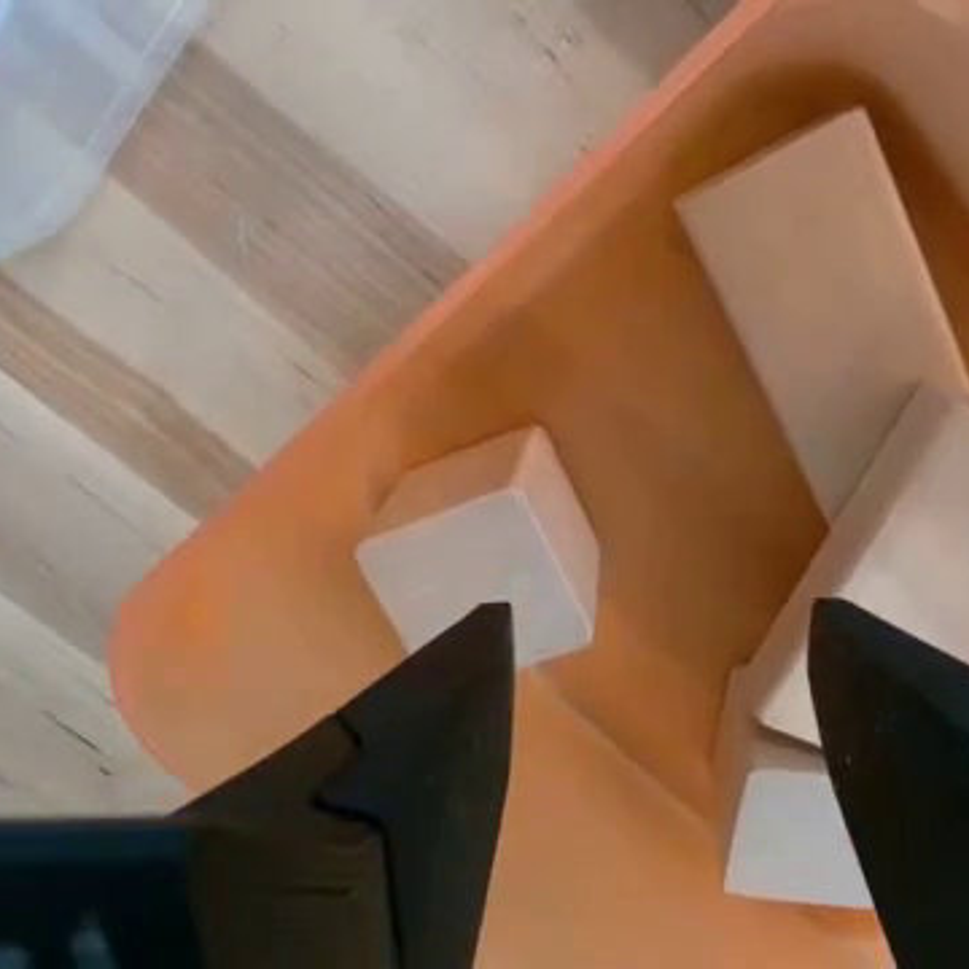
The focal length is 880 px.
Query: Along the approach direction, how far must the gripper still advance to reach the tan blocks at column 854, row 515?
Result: 1.3 inches
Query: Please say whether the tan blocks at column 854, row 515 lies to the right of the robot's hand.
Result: yes
